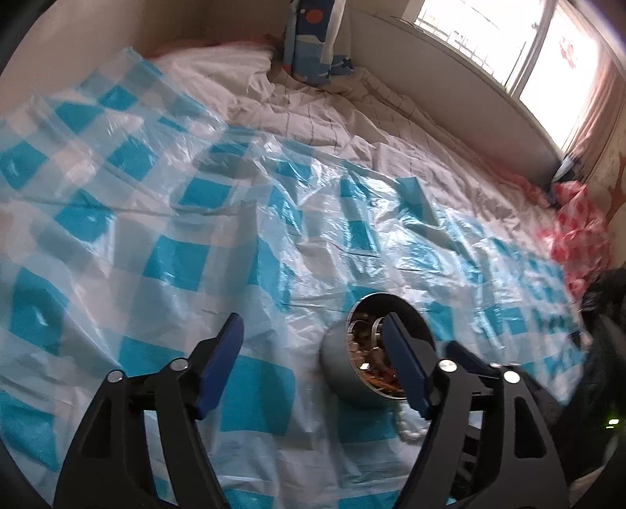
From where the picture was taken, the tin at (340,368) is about 17 cm away.
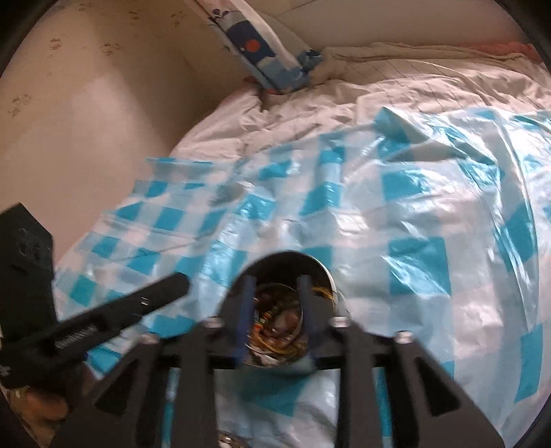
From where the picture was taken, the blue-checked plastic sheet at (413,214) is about 18 cm away.
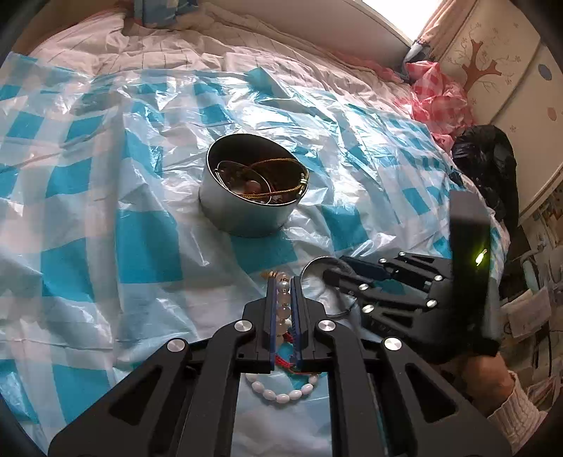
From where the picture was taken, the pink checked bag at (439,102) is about 78 cm away.
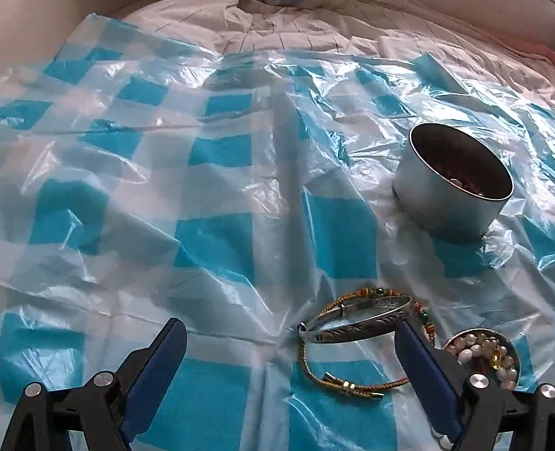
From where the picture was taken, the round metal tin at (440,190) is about 17 cm away.
